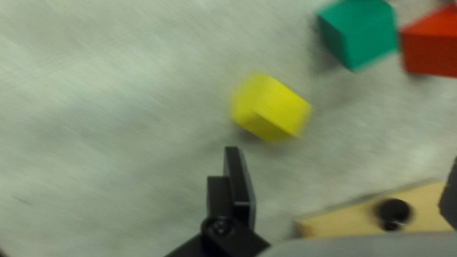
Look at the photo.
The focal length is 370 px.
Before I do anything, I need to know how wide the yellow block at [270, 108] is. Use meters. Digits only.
0.056
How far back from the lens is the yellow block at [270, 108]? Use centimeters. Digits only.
25.0
